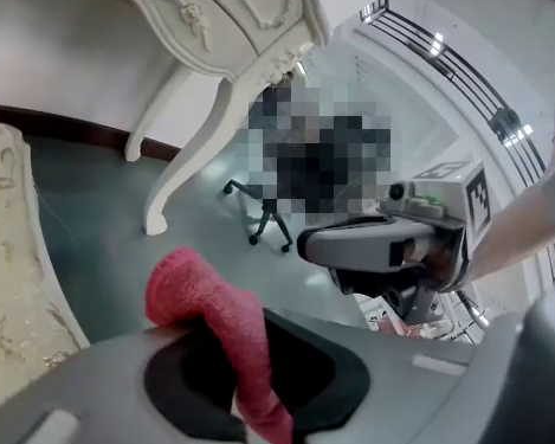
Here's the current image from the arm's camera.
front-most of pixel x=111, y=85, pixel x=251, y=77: pixel x=251, y=77
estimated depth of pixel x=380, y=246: 122 mm
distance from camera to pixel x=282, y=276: 1159 mm
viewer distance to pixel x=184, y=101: 608 mm
